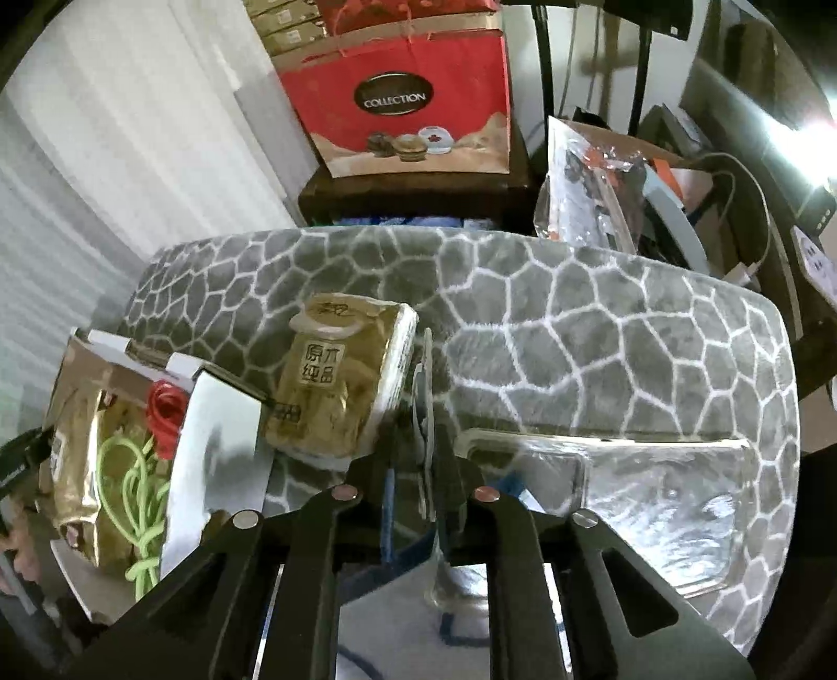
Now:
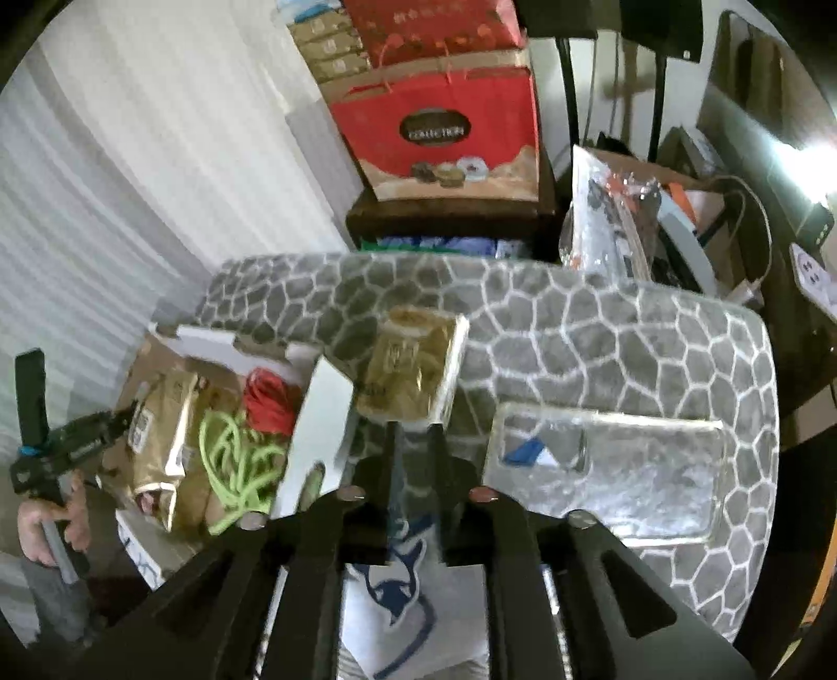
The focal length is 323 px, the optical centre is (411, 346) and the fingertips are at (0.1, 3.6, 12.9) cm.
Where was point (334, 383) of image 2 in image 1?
[229, 404]
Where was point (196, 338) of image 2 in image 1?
[103, 344]
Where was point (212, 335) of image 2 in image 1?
[114, 341]
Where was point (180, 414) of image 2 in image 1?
[88, 435]
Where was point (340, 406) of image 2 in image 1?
[242, 433]
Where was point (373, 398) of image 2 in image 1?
[285, 423]
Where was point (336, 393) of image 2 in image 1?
[233, 417]
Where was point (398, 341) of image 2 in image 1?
[317, 343]
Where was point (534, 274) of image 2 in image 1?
[506, 247]
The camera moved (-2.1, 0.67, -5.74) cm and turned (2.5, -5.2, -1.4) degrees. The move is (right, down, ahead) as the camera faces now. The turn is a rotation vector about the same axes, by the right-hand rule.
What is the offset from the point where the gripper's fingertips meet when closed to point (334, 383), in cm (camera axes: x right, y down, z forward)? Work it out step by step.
In image 1: (229, 404)
Lens distortion: too large to triangulate
Depth by eye: about 17.7 cm
Right of the camera = (x - centre x) * depth / focal length = (334 - 411) * 17.7 / 323 = -4.2 cm
Down from the camera = (y - centre y) * depth / focal length = (383 - 346) * 17.7 / 323 = 2.0 cm
From the fingertips = (right, down, depth) - fingertips = (-4.2, 2.0, 17.7) - (0.1, 3.6, 12.9) = (-4.3, -1.6, 4.8) cm
Between the fingers? no
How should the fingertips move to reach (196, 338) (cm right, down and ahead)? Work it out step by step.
In image 1: (103, 344)
Lens distortion: too large to triangulate
Depth by eye: about 21.3 cm
Right of the camera: about -16.9 cm
Down from the camera: about -0.7 cm
From the fingertips = (right, down, depth) - fingertips = (-16.9, -0.7, 21.3) - (0.1, 3.6, 12.9) = (-17.0, -4.3, 8.4) cm
Between the fingers? no
